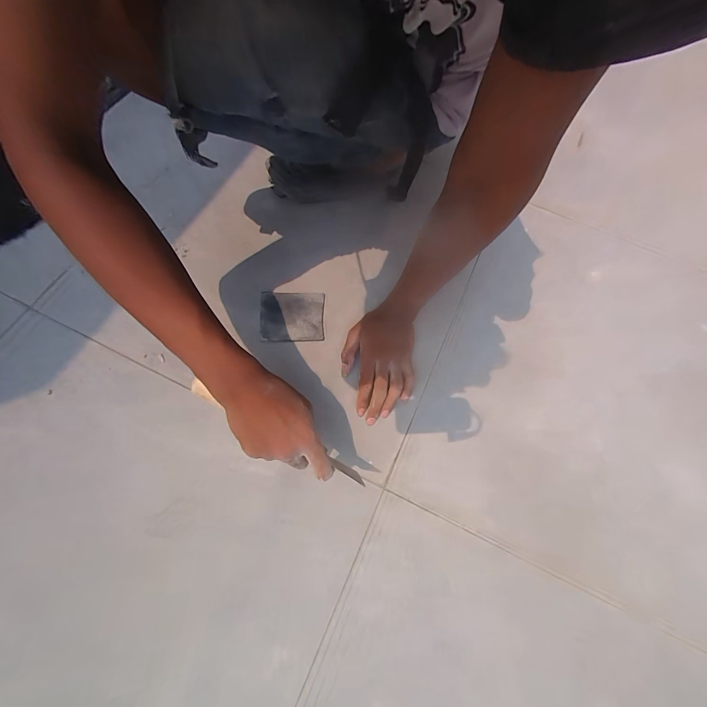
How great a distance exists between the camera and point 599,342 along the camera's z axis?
1.806 ft

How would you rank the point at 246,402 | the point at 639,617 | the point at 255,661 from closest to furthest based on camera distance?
the point at 246,402
the point at 255,661
the point at 639,617

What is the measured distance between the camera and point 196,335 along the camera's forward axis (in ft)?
1.019

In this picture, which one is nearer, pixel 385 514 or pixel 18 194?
pixel 385 514

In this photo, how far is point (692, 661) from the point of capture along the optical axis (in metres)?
0.391

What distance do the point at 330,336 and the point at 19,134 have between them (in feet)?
1.223

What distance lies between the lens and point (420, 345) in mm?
522

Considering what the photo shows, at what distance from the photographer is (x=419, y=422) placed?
1.570 feet

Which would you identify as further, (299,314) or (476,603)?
(299,314)

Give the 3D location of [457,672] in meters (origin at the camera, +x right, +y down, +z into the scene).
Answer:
(0.119, 0.364, 0.374)

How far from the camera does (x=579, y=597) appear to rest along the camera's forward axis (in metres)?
0.404

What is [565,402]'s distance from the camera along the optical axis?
1.658ft

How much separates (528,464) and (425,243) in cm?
33.8

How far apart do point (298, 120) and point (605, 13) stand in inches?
12.11

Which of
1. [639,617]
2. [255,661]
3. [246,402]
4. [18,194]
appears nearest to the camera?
[246,402]

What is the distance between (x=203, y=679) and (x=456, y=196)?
0.560 meters

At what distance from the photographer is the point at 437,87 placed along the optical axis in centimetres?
39.4

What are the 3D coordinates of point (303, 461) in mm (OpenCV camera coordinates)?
(-57, 124, 374)

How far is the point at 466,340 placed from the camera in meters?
0.529

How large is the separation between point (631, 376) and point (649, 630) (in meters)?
0.340

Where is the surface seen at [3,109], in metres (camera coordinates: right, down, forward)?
(-0.256, -0.179, 0.240)

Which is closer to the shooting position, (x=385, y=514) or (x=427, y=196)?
(x=385, y=514)

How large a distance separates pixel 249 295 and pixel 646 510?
0.656 metres
